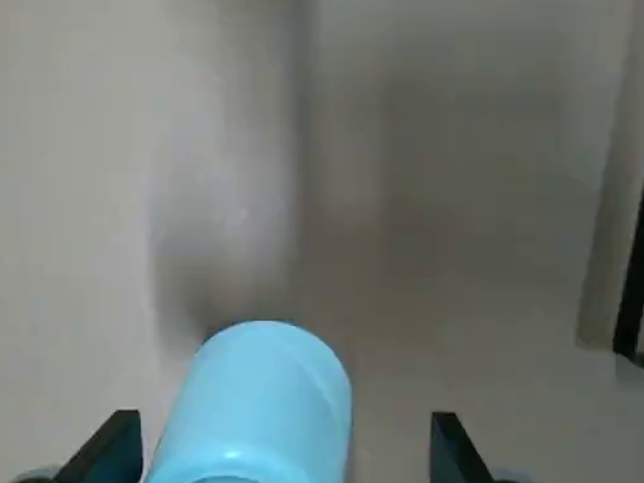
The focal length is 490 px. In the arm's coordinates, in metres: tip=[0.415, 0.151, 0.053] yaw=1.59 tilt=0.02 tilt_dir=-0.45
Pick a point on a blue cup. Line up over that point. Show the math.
Blue cup: at (247, 449)
Spot straight below the gripper: (289, 421)
Error right in the picture ≈ -0.009 m
Error up in the picture ≈ 0.006 m, after correcting for the viewing angle (in raw pixels, the point is below the landing spot)
Picture right, in the arm's axes = (cos(yaw), sin(yaw)) = (cos(1.59), sin(1.59)) = (-0.019, 1.000)
Picture up, in the arm's axes = (-sin(yaw), cos(yaw)) = (-1.000, -0.019)
Move = error right × picture right + error up × picture up = -0.009 × (-0.019, 1.000) + 0.006 × (-1.000, -0.019) = (-0.006, -0.009) m
New position = tip + move = (0.415, 0.151) + (-0.006, -0.009) = (0.409, 0.142) m
Distance to move = √((-0.006)² + (-0.009)²) = 0.011 m
Lined up before moving (within 0.02 m)? 0.011 < 0.02, so yes
